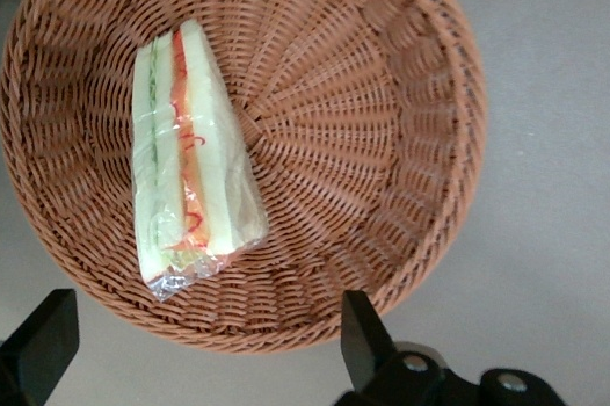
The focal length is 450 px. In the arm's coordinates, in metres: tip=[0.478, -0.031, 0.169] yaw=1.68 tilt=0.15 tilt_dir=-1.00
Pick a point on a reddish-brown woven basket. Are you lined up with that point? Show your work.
Reddish-brown woven basket: at (338, 30)
Where the gripper would land: (235, 236)
Gap right in the picture ≈ 0.052 m
Gap up in the picture ≈ 0.098 m
Picture right, in the arm's axes = (cos(yaw), sin(yaw)) = (cos(1.68), sin(1.68)) = (-0.109, 0.994)
Picture up, in the arm's axes = (-sin(yaw), cos(yaw)) = (-0.994, -0.109)
Move = gap right × picture right + gap up × picture up = 0.052 × (-0.109, 0.994) + 0.098 × (-0.994, -0.109) = (-0.103, 0.041) m
Target = tip + move = (0.478, -0.031) + (-0.103, 0.041) = (0.375, 0.010) m
Distance to move = √((-0.103)² + 0.041²) = 0.111 m
Lined up (within 0.02 m)? 0.111 ≥ 0.02, so no
